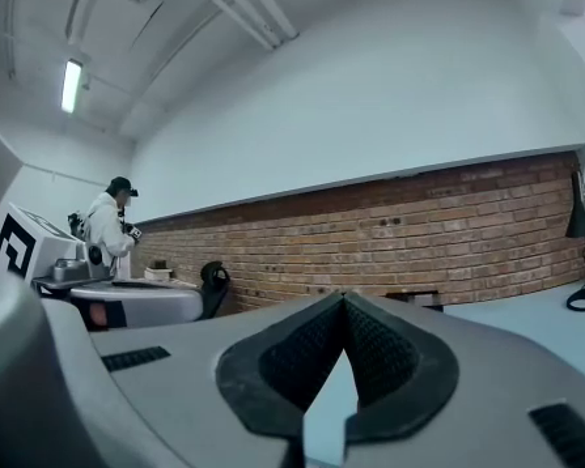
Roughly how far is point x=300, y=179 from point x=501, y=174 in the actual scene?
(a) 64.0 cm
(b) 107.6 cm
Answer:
b
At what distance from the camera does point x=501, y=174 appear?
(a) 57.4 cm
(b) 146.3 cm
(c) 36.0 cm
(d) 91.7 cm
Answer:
a
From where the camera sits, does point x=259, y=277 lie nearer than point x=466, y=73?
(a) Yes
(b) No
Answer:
b
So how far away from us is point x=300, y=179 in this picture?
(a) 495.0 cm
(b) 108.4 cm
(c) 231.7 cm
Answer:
b
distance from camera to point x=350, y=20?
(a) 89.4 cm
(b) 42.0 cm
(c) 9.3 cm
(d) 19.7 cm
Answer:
a
